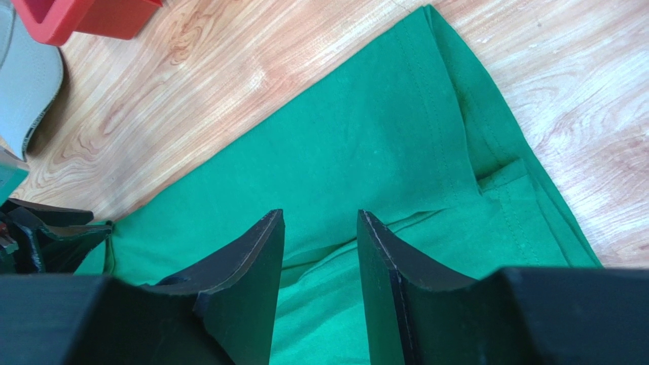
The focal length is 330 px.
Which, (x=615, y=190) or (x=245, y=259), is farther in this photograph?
(x=615, y=190)

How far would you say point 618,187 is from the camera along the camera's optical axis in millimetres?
184

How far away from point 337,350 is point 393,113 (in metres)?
0.19

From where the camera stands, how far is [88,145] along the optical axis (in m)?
0.37

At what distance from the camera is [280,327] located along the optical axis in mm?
283

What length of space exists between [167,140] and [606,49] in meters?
0.34

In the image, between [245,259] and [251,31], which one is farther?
[251,31]

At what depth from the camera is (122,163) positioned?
1.144 feet

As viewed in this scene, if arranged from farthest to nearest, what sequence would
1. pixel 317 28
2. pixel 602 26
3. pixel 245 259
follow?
1. pixel 317 28
2. pixel 602 26
3. pixel 245 259

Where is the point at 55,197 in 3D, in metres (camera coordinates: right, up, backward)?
(-0.336, -0.020, -0.409)

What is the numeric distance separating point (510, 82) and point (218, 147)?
0.760 feet

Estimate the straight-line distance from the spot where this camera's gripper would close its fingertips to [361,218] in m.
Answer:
0.03

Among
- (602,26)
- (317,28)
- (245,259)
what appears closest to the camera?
(245,259)

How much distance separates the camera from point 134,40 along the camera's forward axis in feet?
1.03

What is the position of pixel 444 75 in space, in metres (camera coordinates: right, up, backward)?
(0.076, 0.065, -0.201)

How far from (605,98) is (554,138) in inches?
1.23

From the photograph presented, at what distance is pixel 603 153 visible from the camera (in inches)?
7.27

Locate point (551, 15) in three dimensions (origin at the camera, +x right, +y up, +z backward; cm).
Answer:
(13.2, 9.4, -18.4)

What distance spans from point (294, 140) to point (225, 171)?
0.07m

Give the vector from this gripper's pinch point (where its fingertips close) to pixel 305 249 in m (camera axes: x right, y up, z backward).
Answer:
(-0.011, -0.038, -0.116)

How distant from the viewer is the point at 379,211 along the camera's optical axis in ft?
0.76

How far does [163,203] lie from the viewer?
0.32m

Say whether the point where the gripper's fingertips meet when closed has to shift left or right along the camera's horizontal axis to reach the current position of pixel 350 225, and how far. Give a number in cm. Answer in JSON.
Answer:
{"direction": "right", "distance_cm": 2.3}

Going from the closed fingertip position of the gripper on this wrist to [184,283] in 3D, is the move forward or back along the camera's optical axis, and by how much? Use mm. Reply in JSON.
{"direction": "back", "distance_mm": 80}

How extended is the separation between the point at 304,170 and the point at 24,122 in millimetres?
322

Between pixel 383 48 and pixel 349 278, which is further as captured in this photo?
pixel 349 278

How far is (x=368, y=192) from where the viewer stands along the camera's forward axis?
0.784 ft
